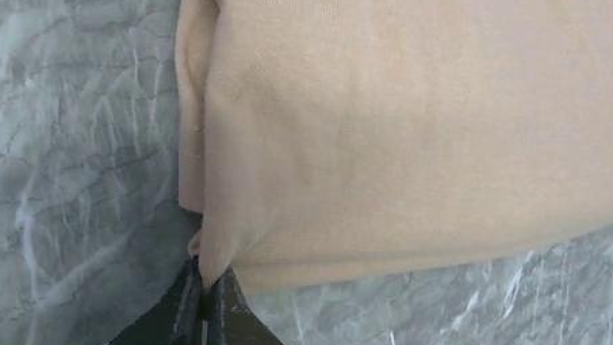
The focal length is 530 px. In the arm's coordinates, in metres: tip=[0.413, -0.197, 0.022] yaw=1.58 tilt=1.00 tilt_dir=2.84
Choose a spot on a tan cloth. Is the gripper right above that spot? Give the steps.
Tan cloth: at (424, 68)
Spot straight below the gripper: (199, 274)
Gap right in the picture ≈ 0.067 m
Gap up in the picture ≈ 0.064 m
Picture right, in the arm's axes = (cos(yaw), sin(yaw)) = (cos(1.58), sin(1.58)) = (-0.009, 1.000)
Picture up, in the arm's axes = (-sin(yaw), cos(yaw)) = (-1.000, -0.009)
Move = gap right · picture right + gap up · picture up = 0.067 · (-0.009, 1.000) + 0.064 · (-1.000, -0.009) = (-0.065, 0.066) m
New position = tip + move = (0.413, -0.197) + (-0.065, 0.066) = (0.348, -0.131) m
Length of the move = √((-0.065)² + 0.066²) = 0.093 m
Lined up (within 0.02 m)? 0.093 ≥ 0.02, so no
